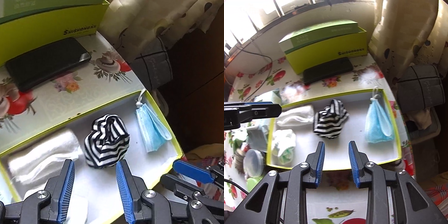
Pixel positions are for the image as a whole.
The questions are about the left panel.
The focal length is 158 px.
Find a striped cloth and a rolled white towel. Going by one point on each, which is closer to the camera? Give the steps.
Striped cloth: pixel (106, 142), depth ~ 22.9 cm
Rolled white towel: pixel (44, 157), depth ~ 19.7 cm
Depths: 19.7 < 22.9
Closer: rolled white towel
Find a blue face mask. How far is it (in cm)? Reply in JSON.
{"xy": [150, 129], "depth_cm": 27.2}
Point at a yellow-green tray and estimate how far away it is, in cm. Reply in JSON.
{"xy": [138, 167], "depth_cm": 26.6}
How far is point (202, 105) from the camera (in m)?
0.793
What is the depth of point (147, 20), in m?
0.348
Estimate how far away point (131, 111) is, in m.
0.301
